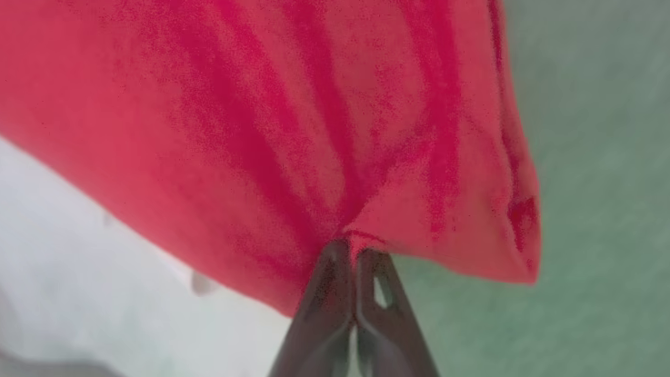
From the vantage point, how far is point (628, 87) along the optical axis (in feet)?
0.31

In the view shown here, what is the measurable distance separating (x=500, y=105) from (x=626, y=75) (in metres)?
0.03

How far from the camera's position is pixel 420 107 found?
103mm

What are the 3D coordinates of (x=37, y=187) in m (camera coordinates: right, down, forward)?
(-0.086, 0.000, 0.132)

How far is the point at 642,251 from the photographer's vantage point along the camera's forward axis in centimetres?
11.0

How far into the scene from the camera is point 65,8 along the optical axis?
0.11 metres

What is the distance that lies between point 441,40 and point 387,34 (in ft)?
0.04

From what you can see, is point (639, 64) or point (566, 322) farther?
point (566, 322)

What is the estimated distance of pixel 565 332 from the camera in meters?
0.12

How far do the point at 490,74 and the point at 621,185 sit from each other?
0.138 feet

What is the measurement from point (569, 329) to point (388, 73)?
0.09m

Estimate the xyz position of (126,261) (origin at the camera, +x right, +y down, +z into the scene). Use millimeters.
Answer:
(-62, 22, 137)

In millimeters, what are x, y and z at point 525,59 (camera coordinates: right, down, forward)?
(41, -28, 95)

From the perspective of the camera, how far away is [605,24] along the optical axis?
0.293 ft

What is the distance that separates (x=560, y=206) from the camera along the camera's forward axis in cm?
10.8

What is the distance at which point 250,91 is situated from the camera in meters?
0.11

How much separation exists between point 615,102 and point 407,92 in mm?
45

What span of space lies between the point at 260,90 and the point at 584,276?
0.09m

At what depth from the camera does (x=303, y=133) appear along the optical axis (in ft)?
0.36
